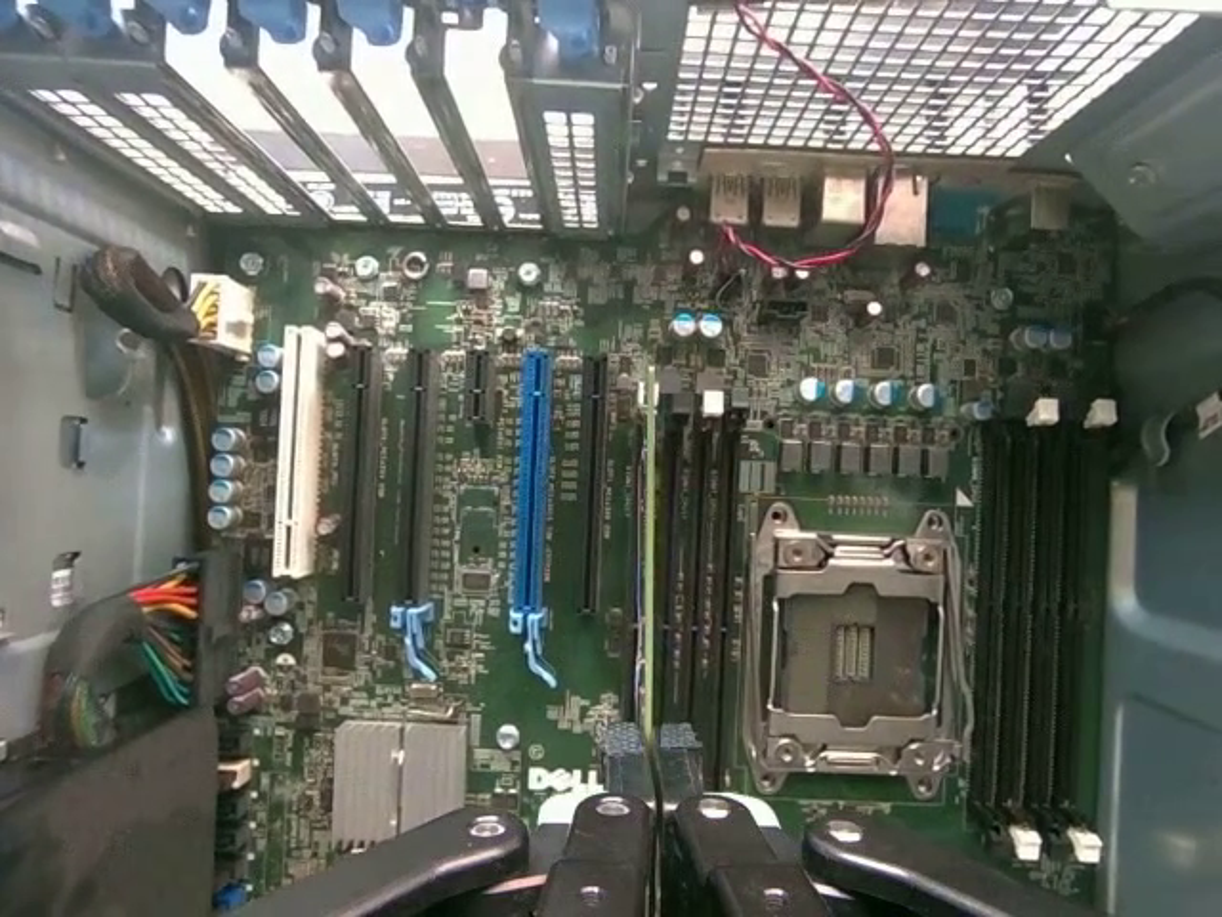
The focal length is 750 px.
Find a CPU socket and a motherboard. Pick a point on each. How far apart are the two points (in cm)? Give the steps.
CPU socket: at (854, 679), depth ~ 26.9 cm
Motherboard: at (558, 491), depth ~ 27.3 cm
Difference across the image ~ 12.6 cm
Depth difference = 27.3 - 26.9 = 0.4 cm
Total distance = sqrt(difference across the image**2 + depth difference**2) = sqrt(12.6**2 + 0.4**2) = 12.6 cm
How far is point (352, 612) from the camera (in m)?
0.272
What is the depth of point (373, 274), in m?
0.273
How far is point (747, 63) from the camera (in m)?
0.190
